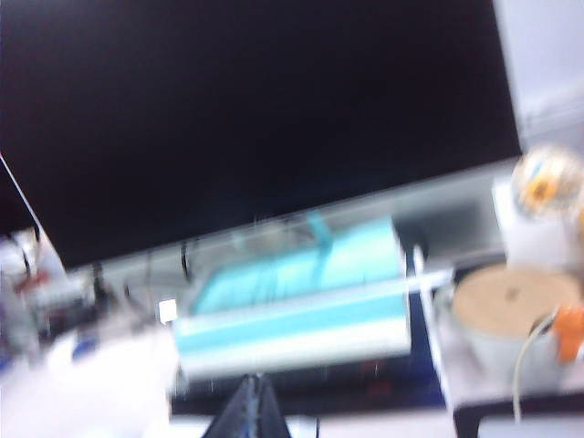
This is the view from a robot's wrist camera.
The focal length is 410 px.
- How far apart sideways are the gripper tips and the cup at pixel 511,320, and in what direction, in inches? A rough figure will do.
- Roughly 7 in to the right.
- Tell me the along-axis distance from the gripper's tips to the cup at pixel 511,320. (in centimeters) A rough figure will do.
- It's 20 cm.
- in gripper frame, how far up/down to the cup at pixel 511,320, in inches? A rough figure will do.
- You'd move 7 in down.
